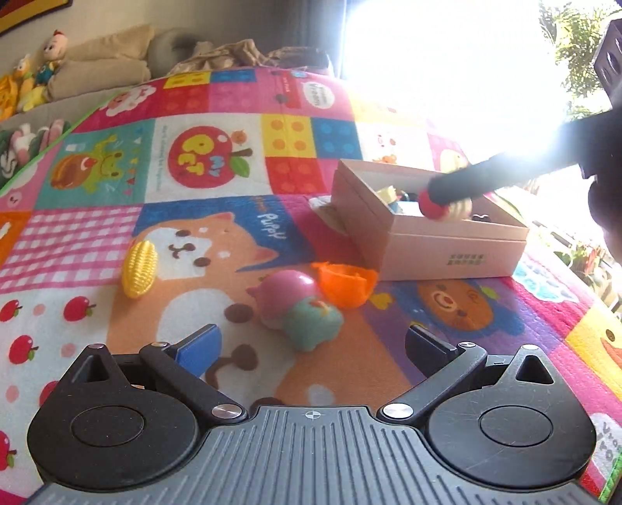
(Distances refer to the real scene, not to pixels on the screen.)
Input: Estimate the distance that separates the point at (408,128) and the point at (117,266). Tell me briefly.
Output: Looks like 655 mm.
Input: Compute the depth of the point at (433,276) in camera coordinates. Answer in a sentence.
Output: It's about 281 mm away.
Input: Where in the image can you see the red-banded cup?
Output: I can't tell, because I don't see any red-banded cup.
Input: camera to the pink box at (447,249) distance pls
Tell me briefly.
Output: About 263 mm from the camera.
